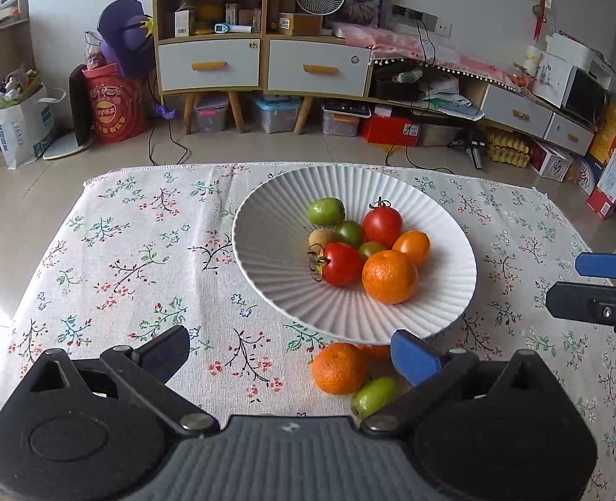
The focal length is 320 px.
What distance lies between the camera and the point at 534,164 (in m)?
1.366

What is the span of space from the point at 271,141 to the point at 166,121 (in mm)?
494

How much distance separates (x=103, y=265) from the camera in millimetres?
256

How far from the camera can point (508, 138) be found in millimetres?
1259

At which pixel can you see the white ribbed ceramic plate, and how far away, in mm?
(266,239), 261 mm

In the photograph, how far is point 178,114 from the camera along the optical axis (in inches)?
41.56

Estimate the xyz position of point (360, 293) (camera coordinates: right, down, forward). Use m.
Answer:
(0.043, 0.035, 0.253)

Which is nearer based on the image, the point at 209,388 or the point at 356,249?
the point at 209,388

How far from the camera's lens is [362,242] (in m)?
0.282

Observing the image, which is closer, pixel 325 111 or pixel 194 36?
pixel 194 36

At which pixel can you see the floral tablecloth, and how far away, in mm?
[131, 265], 262 mm

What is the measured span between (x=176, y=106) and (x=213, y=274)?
108.7 cm

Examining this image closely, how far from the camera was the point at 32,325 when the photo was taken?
197mm

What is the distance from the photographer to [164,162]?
98.5cm

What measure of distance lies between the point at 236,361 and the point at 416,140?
4.123 feet

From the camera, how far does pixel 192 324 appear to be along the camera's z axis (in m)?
0.228

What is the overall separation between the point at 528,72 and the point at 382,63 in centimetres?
91.8

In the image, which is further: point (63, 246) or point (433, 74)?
point (433, 74)

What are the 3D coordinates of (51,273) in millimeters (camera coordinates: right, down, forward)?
(-257, 22, 238)
